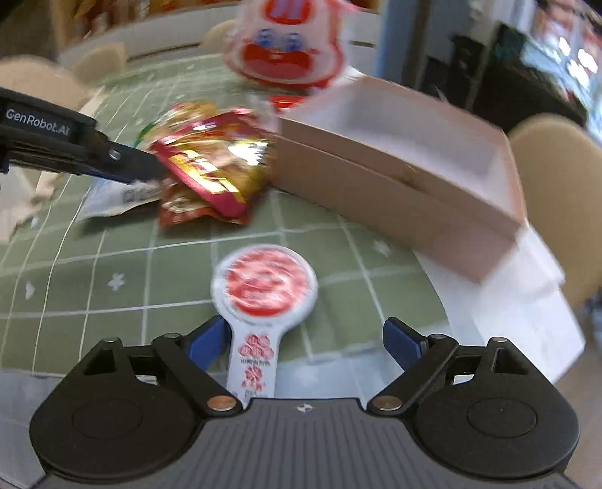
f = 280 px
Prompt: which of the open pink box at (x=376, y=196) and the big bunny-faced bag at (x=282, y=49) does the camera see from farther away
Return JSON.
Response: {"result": "big bunny-faced bag"}

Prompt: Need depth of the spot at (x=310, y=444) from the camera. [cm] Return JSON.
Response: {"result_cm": 4.4}

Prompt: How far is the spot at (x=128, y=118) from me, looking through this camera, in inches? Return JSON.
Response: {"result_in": 14.2}

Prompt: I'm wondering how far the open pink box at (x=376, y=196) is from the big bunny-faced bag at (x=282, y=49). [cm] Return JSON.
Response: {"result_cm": 33.6}

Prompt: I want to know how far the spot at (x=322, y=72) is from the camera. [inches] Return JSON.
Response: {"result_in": 14.8}

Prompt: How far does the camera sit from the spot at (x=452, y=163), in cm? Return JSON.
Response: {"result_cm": 30.1}

